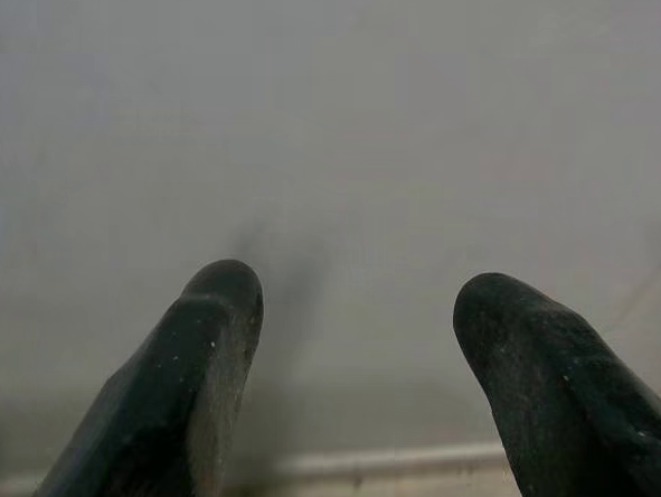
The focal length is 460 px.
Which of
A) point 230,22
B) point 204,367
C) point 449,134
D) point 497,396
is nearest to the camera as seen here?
point 204,367

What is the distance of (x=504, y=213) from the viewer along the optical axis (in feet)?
1.092

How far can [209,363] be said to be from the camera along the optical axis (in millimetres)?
65

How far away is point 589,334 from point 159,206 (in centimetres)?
26.6

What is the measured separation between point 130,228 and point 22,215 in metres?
0.062

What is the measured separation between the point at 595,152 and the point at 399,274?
161 millimetres

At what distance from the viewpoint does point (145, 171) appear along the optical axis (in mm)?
269

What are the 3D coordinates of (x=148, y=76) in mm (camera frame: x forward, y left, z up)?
(228, 91, 86)

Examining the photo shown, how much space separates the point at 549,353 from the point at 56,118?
259 mm

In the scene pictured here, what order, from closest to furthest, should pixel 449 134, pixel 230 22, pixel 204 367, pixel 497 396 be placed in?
pixel 204 367, pixel 497 396, pixel 230 22, pixel 449 134

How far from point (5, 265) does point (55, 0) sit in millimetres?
191

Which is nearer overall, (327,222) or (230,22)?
(230,22)

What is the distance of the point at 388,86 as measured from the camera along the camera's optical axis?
0.811ft

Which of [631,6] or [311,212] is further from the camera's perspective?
[311,212]

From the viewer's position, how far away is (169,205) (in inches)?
11.38

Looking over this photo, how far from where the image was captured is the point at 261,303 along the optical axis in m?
0.100

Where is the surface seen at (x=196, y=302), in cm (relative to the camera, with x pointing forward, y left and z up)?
(7.8, 2.3, -0.9)

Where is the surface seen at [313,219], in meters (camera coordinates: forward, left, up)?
(0.312, 0.011, 0.019)

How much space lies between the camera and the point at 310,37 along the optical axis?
0.731 feet

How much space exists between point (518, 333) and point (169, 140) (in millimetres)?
228

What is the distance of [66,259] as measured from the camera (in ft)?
1.026

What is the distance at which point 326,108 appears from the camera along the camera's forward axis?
0.826 feet
